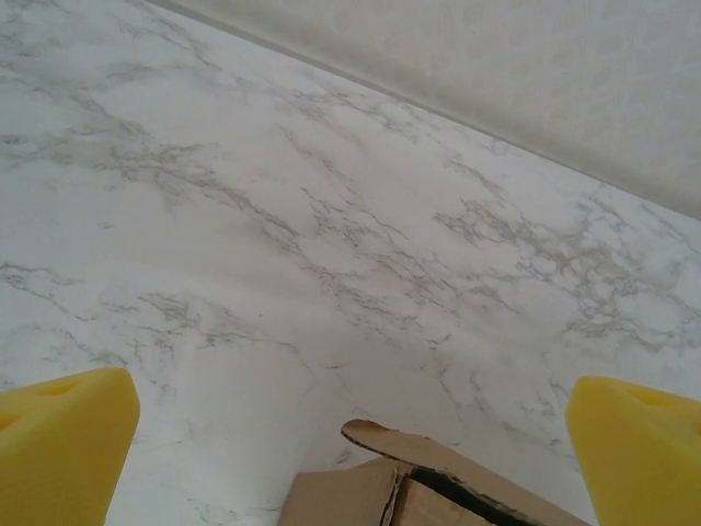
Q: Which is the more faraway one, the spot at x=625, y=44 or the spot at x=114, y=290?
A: The spot at x=625, y=44
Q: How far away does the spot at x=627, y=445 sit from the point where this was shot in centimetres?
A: Roughly 7.6 cm
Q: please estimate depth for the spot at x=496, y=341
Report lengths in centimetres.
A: Roughly 44.8 cm
